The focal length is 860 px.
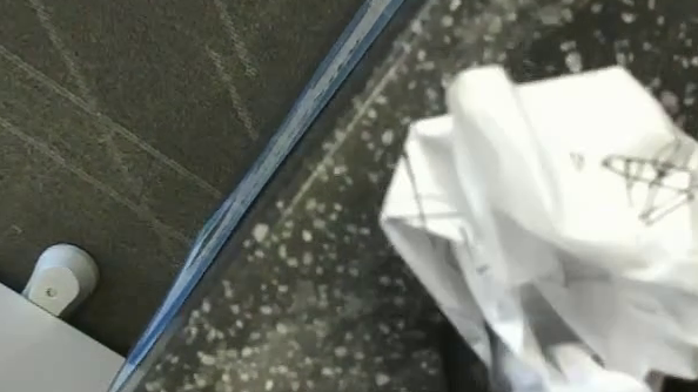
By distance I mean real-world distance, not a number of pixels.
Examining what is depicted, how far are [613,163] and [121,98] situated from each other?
3.195 ft

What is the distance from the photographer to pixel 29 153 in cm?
108.6

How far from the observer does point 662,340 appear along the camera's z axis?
0.14 meters

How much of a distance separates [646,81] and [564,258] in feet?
0.13

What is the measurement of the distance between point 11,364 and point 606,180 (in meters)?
0.99

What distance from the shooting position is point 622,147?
0.13m

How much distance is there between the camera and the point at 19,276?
1.15 m

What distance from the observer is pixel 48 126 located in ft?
3.52

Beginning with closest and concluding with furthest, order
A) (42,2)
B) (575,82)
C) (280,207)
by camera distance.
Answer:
(575,82), (280,207), (42,2)

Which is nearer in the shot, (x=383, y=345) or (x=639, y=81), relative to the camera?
(x=639, y=81)

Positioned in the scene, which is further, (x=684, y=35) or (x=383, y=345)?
(x=383, y=345)

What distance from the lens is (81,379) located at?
104.9 cm

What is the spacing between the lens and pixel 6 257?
114.0 centimetres

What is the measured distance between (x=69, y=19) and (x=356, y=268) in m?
0.94

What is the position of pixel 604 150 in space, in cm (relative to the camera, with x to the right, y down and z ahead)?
(4.0, -0.7, 13.4)

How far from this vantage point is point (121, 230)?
1.11 metres

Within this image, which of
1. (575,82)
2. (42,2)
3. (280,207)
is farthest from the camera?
(42,2)

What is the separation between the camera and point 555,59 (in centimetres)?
15.0

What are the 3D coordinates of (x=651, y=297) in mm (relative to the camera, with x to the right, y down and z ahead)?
(48, 16, 132)

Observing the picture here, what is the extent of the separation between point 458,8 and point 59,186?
1023mm

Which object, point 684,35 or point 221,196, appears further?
point 221,196

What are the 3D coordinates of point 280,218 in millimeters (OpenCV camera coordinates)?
(-13, 5, 165)

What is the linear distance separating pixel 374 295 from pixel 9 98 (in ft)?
3.25
